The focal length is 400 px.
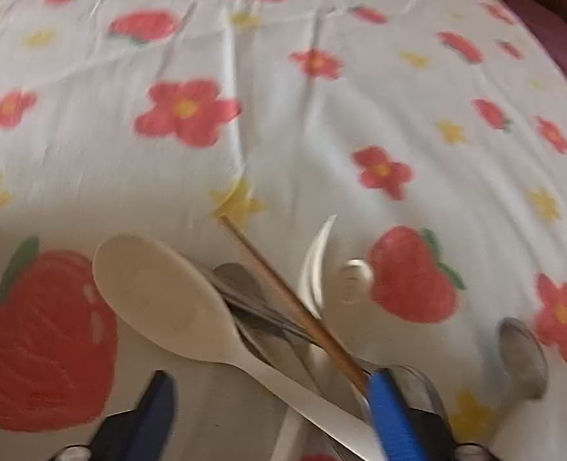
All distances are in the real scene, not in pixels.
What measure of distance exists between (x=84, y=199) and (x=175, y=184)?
0.043m

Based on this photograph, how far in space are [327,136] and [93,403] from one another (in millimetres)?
174

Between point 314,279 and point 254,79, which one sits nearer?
point 314,279

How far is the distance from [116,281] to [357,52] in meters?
0.232

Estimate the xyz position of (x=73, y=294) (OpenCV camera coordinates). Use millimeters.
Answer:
(-85, 24, 144)

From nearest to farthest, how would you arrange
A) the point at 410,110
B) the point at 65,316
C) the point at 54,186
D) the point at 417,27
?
the point at 65,316 → the point at 54,186 → the point at 410,110 → the point at 417,27

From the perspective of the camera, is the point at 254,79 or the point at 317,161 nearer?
the point at 317,161

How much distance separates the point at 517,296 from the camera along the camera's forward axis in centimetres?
19.0

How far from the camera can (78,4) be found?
254 mm

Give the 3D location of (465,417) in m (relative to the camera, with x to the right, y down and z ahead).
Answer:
(0.082, 0.081, 0.150)

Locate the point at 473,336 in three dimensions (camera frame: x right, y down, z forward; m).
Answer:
(0.092, 0.049, 0.172)

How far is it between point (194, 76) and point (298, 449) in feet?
0.668

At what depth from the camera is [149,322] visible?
0.140 m

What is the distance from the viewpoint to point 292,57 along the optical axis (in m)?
0.250

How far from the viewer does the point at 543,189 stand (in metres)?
0.245

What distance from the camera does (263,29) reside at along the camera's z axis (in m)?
0.264

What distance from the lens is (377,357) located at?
15.7 cm

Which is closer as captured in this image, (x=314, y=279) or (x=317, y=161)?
(x=314, y=279)

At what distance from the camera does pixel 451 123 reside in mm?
253

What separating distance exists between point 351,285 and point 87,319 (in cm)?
10.7

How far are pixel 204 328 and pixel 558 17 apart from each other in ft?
4.776

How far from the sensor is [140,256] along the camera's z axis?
143mm

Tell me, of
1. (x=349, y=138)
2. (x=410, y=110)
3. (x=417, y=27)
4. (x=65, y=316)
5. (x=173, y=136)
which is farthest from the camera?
(x=417, y=27)
